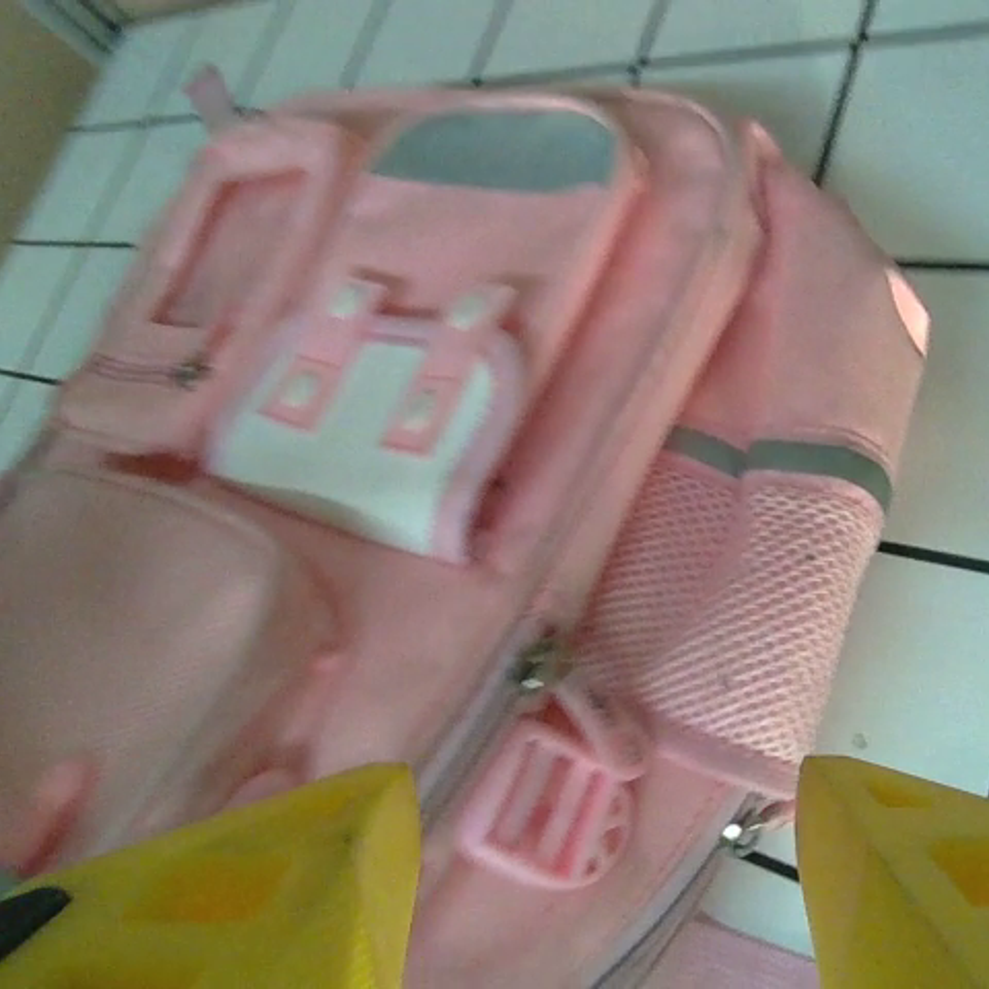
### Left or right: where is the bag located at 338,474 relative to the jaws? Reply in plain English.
Aligning the TCP with the bag located at 338,474 requires a shift to the left.

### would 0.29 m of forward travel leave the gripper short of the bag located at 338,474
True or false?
false

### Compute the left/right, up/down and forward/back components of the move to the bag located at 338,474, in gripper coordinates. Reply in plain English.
The hand-frame displacement from the fingertips to the bag located at 338,474 is 0.074 m to the left, 0.026 m down and 0.147 m forward.

